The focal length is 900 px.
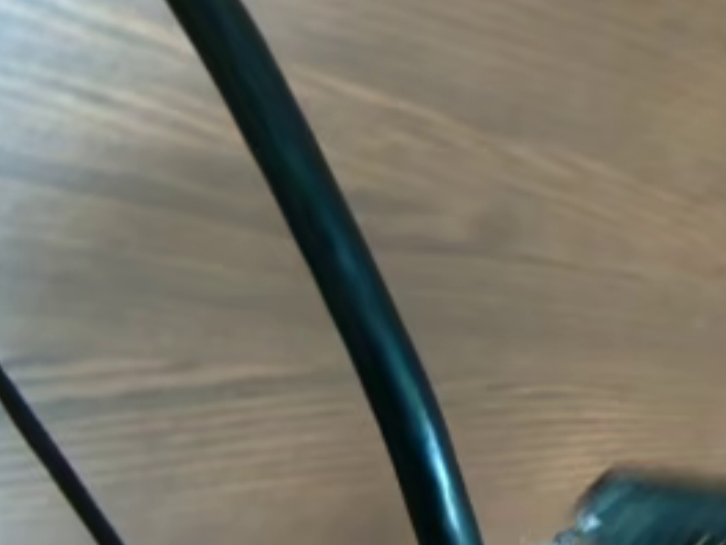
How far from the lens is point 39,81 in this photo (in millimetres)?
410

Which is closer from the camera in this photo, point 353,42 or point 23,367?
point 23,367

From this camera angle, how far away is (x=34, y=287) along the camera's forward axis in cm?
43.5

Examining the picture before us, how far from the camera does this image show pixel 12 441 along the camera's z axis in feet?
1.480

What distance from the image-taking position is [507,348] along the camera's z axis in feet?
2.023

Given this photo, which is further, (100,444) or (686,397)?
(686,397)

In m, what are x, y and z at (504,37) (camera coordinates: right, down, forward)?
(0.086, -0.141, 0.534)

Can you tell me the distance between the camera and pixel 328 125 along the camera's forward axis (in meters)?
0.490

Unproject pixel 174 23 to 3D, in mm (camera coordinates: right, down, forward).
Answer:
(-85, -115, 431)

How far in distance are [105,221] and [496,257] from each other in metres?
0.253

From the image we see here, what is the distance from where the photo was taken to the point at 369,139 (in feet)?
1.660

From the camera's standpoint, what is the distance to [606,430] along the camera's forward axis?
70.8 centimetres

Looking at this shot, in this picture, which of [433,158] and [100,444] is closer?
[100,444]

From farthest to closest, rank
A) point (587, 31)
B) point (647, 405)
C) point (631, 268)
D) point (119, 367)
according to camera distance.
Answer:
point (647, 405) > point (631, 268) > point (587, 31) > point (119, 367)

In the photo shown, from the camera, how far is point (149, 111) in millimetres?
438

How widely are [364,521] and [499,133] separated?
0.267 meters

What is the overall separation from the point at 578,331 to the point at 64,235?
0.372 m

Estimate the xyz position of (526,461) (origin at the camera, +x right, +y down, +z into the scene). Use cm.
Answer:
(12.5, 14.3, 66.5)

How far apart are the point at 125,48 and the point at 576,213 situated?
32.4 centimetres

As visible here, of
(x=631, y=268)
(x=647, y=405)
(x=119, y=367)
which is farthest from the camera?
(x=647, y=405)

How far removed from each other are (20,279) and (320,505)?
0.772 feet

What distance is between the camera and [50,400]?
455 millimetres

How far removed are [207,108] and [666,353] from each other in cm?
45.1
